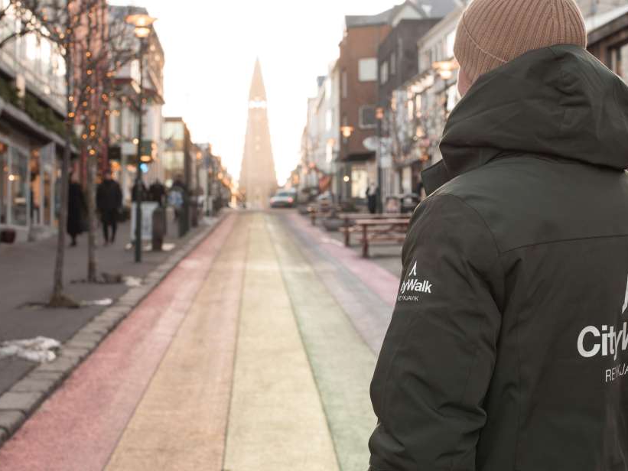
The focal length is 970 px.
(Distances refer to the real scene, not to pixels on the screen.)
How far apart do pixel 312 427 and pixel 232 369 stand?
7.00ft

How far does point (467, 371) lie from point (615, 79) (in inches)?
26.0

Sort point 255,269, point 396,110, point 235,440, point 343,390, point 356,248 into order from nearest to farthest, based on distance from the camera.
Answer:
point 235,440 → point 343,390 → point 255,269 → point 356,248 → point 396,110

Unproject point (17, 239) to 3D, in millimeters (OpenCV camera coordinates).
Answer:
(-8479, 120, 28083)

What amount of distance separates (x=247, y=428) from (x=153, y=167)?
70.0 metres

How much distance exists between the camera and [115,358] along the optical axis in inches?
338

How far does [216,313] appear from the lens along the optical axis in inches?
472

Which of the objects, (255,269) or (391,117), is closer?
(255,269)

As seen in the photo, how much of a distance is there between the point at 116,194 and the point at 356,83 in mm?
47568

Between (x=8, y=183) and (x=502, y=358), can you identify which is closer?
(x=502, y=358)

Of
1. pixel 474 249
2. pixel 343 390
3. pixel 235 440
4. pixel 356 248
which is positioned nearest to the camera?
pixel 474 249

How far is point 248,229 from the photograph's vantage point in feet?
125

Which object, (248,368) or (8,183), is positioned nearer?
(248,368)

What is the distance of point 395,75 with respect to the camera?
6043 centimetres

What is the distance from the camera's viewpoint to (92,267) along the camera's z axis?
15187mm

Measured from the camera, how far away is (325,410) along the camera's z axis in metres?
6.55

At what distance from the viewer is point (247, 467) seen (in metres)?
5.17

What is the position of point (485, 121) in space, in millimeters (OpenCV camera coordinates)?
(319, -213, 1791)

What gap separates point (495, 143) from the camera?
179 cm

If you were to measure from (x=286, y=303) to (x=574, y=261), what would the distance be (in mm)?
11386

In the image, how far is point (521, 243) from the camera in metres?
1.68

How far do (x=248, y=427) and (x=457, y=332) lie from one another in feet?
15.1

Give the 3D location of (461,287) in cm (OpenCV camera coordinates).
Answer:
(25, 9, 164)
